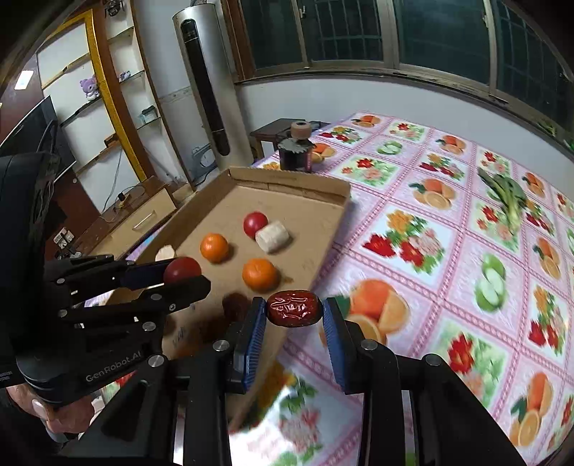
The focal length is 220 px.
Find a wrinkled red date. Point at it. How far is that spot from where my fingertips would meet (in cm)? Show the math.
Where the fingertips would meet: at (294, 307), depth ≈ 12.9 cm
Wrinkled red date: at (296, 308), depth ≈ 11.4 cm
Ahead = object depth - fingertip depth = 11.4 - 12.9 = -1.5 cm
Right of the fingertips ≈ 0.1 cm
Down from the fingertips ≈ -0.4 cm
Distance = sqrt(ahead^2 + right^2 + down^2) = sqrt((-1.5)^2 + 0.1^2 + (-0.4)^2) = 1.6 cm
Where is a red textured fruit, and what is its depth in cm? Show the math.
Location: (254, 220)
Edges: (245, 233), (262, 213)
Apparent span = sqrt((262 - 245)^2 + (233 - 213)^2) = 26 px
True span ≈ 3.1 cm
Depth = focal length * true span / apparent span = 220 * 3.1 / 26 = 26.2 cm
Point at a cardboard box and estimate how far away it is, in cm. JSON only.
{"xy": [307, 203], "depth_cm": 30.8}
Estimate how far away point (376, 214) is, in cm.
28.3
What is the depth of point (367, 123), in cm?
51.6
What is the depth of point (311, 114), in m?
1.44
